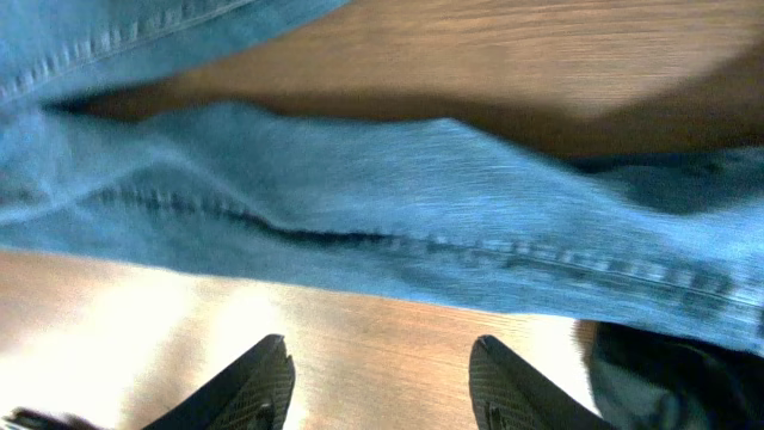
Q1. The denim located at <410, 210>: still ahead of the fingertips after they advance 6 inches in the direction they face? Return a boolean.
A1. true

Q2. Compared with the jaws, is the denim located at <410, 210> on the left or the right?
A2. right

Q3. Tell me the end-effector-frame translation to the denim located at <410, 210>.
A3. 0.8 inches to the right, 1.7 inches down, 7.1 inches forward

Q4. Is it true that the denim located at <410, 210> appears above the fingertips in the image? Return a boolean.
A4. true

